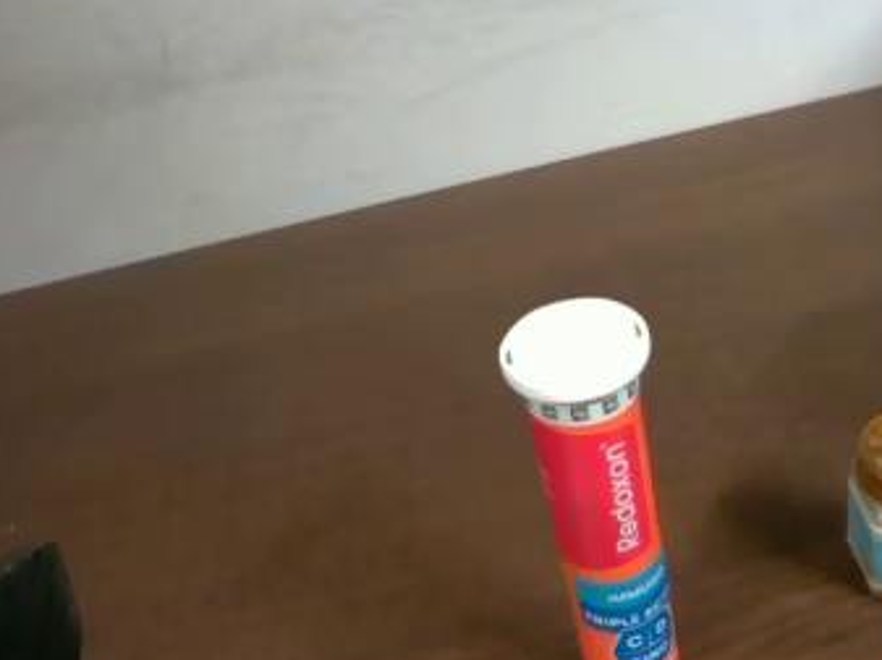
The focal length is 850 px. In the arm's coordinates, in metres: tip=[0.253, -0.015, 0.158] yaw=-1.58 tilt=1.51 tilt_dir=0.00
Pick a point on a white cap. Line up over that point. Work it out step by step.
White cap: pixel (577, 347)
Where the gripper would land: below the picture
Gap right in the picture ~ 0.012 m
Gap up in the picture ~ 0.084 m
Picture right, in the arm's axes = (cos(yaw), sin(yaw)) = (cos(-1.58), sin(-1.58)) = (-0.009, -1.000)
Picture up, in the arm's axes = (-sin(yaw), cos(yaw)) = (1.000, -0.009)
Move = gap right * picture right + gap up * picture up = 0.012 * (-0.009, -1.000) + 0.084 * (1.000, -0.009) = (0.084, -0.013) m
New position = tip + move = (0.253, -0.015) + (0.084, -0.013) = (0.337, -0.028) m
Distance to move = sqrt(0.084**2 + (-0.013)**2) = 0.085 m
Lined up to begin with (within 0.02 m)? 0.085 >= 0.02, so no
